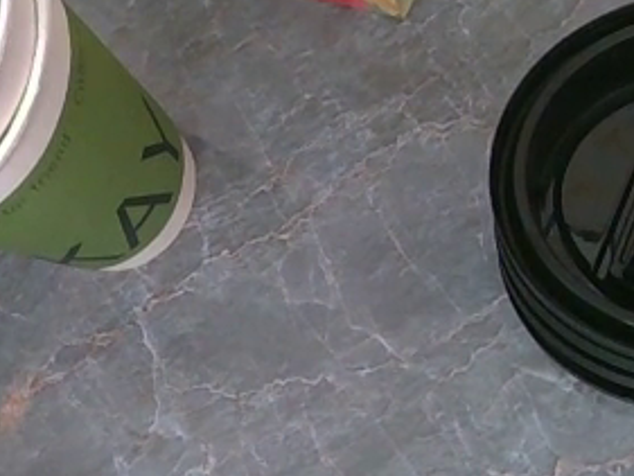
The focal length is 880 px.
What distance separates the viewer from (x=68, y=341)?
1.044 ft

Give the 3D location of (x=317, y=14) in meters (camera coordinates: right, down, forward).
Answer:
(-0.001, -0.080, 0.320)

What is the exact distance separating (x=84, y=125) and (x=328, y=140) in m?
0.094

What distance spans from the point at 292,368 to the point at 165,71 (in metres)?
0.127

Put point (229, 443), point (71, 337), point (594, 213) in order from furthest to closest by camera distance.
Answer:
point (71, 337) → point (229, 443) → point (594, 213)

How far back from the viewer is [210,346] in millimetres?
299

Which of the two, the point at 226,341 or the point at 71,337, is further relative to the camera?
the point at 71,337

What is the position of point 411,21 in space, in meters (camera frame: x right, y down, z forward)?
(0.031, -0.073, 0.306)

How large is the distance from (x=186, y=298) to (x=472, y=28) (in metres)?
0.132

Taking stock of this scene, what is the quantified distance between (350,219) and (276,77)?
0.205ft

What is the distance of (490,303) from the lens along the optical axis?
0.891ft

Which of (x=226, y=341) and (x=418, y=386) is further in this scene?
(x=226, y=341)

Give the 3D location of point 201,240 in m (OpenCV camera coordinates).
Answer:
(-0.041, 0.001, 0.311)

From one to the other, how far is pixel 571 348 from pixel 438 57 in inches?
4.76

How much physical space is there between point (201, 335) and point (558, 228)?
13.0 centimetres

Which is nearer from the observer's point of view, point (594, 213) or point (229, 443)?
point (594, 213)

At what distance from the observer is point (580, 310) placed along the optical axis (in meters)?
0.203

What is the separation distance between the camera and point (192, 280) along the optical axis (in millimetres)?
308

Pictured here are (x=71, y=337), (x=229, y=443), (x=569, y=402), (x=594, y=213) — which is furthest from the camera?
(x=71, y=337)

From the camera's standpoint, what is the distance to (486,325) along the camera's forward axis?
0.270 m

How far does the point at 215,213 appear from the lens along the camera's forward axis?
0.312 meters

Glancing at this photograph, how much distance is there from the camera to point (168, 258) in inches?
12.36

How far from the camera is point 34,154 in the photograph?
22.2cm
